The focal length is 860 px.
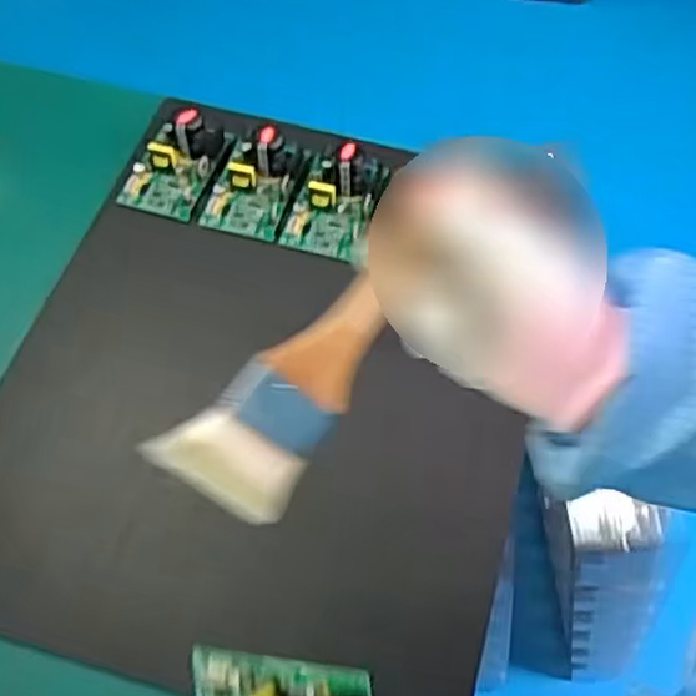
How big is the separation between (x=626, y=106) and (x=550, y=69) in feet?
0.655

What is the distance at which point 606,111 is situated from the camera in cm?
204.9

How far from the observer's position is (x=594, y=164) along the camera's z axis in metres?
2.137

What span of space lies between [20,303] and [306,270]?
264mm

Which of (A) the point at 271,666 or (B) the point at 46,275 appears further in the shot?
(B) the point at 46,275

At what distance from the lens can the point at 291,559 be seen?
622mm

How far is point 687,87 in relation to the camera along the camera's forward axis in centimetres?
193.4

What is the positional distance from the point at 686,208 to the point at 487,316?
193.6 cm

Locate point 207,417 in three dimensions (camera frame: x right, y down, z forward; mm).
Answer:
(-59, 29, 359)

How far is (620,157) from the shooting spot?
2.092m

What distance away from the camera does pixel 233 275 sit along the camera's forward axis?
0.737 m

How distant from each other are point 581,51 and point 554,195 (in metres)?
1.754

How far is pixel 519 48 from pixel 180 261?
5.277ft

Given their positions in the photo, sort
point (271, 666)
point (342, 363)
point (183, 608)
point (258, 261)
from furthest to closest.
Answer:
point (258, 261)
point (183, 608)
point (271, 666)
point (342, 363)

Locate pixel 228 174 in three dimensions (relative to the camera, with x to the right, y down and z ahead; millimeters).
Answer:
(-105, -152, 758)

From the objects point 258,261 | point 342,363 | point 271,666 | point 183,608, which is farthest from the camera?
point 258,261

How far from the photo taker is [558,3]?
5.987 feet

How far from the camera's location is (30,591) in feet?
1.972

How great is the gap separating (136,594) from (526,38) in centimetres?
180.0

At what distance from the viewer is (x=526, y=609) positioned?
1.236 m

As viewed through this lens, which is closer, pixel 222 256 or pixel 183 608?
pixel 183 608

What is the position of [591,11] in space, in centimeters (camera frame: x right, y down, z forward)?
(51.8, -71.3, 182.8)

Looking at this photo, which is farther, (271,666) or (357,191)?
(357,191)
